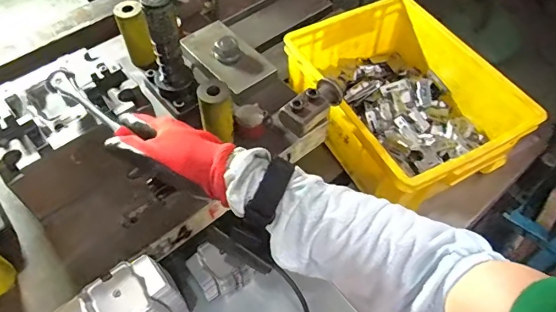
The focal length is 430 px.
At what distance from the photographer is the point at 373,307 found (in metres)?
0.398

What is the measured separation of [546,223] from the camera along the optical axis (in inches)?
62.41

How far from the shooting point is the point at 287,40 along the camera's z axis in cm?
72.2

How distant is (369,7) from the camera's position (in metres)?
0.801

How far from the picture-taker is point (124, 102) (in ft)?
1.644

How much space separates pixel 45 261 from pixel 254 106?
1.052ft

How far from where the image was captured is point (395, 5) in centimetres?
81.8

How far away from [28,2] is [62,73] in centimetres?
77.8

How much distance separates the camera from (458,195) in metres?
0.771

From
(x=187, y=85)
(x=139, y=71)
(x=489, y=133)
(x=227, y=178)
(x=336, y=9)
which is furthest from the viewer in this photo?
(x=336, y=9)

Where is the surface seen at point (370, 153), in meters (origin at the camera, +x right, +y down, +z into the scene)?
(0.131, -0.004, 0.621)

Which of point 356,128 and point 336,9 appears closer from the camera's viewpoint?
point 356,128

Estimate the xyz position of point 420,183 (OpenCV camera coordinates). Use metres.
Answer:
(0.189, 0.035, 0.583)

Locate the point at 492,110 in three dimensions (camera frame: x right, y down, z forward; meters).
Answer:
(0.345, -0.074, 0.710)

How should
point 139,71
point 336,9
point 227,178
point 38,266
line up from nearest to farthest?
point 227,178
point 38,266
point 139,71
point 336,9

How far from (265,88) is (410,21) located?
1.103 ft

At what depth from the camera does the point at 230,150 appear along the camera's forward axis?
39.9 centimetres

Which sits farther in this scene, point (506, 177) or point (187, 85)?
point (506, 177)

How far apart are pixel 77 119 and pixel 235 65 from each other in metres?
0.255

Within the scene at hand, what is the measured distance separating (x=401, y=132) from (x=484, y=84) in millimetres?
148

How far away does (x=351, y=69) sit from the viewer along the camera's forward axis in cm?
81.3

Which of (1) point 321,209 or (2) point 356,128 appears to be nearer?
(1) point 321,209

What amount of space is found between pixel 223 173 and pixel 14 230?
1.026ft
